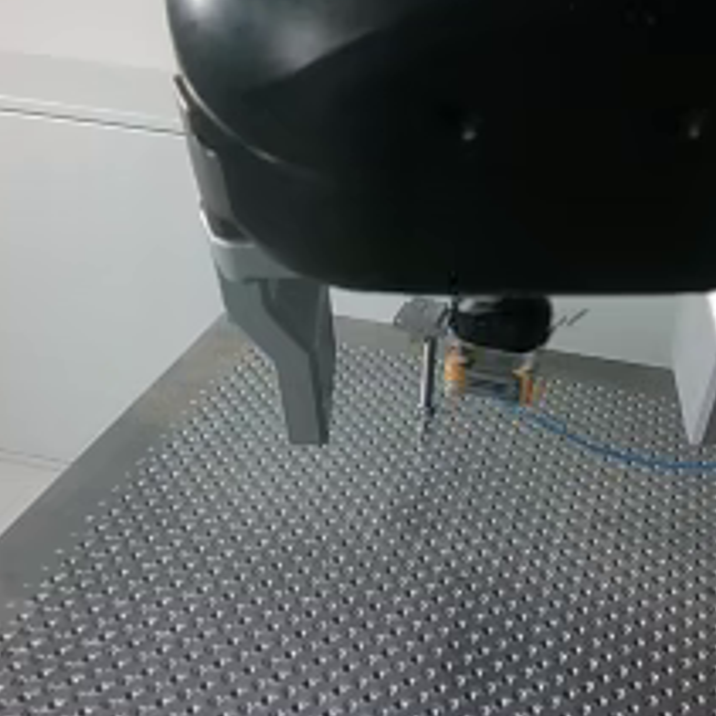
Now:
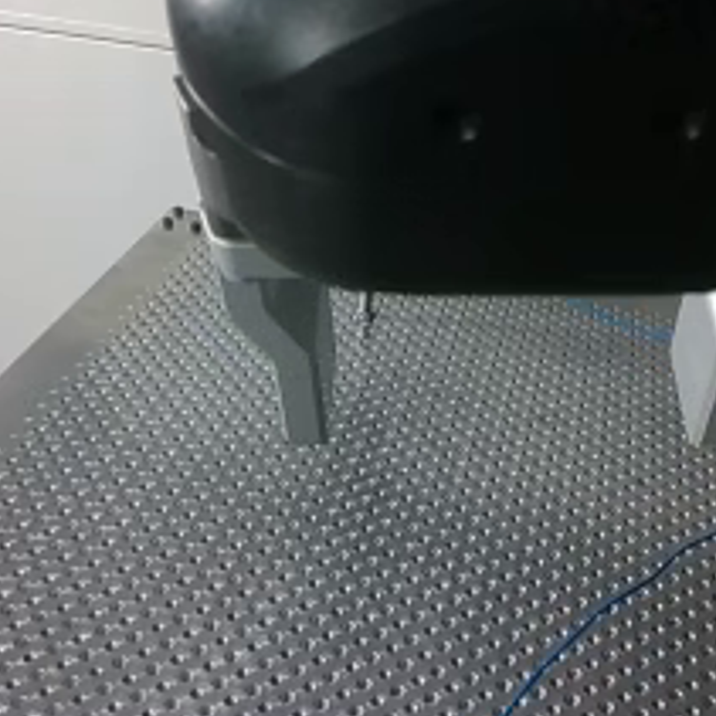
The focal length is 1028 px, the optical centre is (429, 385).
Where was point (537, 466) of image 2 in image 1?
[602, 571]
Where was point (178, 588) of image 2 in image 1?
[230, 701]
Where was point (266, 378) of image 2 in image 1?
[324, 474]
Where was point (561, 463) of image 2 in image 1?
[626, 568]
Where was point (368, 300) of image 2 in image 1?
[428, 392]
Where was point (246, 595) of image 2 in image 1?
[299, 709]
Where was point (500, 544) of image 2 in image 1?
[563, 657]
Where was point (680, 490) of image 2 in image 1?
out of view
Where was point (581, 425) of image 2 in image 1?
[648, 528]
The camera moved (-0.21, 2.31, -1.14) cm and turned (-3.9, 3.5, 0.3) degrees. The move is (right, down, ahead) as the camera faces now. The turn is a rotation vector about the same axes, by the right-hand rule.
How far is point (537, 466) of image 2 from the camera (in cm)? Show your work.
Same point in image 1: (602, 571)
Lens distortion: small
Corrected for the turn = (602, 571) rotated by (3.9, -3.5, -0.3) degrees = (537, 498)
Parallax in y = 498 - 466 = 32 px
Pixels from centre = 498 - 385 = 113 px
Depth = (focal length * move down - pixels from centre * move ahead) / parallax = (1028 * 2.31 - 113 * (-1.14)) / 32 = (2374.68 - (-128.82)) / 32 = 2503.5 / 32 = 78.2 cm
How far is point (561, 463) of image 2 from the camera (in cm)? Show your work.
Same point in image 1: (626, 568)
Lens distortion: small
Corrected for the turn = (626, 568) rotated by (3.9, -3.5, -0.3) degrees = (561, 494)
Parallax in y = 494 - 463 = 31 px
Pixels from centre = 494 - 385 = 109 px
Depth = (focal length * move down - pixels from centre * move ahead) / parallax = (1028 * 2.31 - 109 * (-1.14)) / 31 = (2374.68 - (-124.26)) / 31 = 2498.94 / 31 = 80.6 cm
